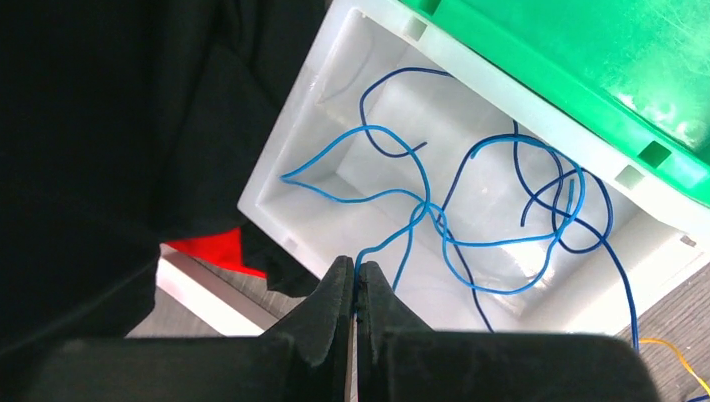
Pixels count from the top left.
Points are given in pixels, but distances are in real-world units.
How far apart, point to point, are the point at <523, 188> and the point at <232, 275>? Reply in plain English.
approx 0.228 metres
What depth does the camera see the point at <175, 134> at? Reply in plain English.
0.265 metres or so.
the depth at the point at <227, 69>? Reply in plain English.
I'd estimate 0.247 metres.
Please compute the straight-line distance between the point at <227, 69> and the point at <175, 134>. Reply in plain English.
Around 0.053 metres, point to point.
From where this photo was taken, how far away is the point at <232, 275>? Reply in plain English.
Looks like 0.342 metres.
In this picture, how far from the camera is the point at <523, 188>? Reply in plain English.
That's 0.227 metres.
